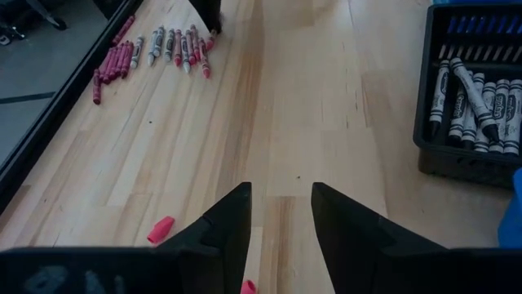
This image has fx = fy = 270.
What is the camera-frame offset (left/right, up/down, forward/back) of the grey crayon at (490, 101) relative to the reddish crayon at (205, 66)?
25.8 cm to the right, then 6.9 cm down, then 13.3 cm back

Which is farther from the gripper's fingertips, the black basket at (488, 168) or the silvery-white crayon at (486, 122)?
The silvery-white crayon

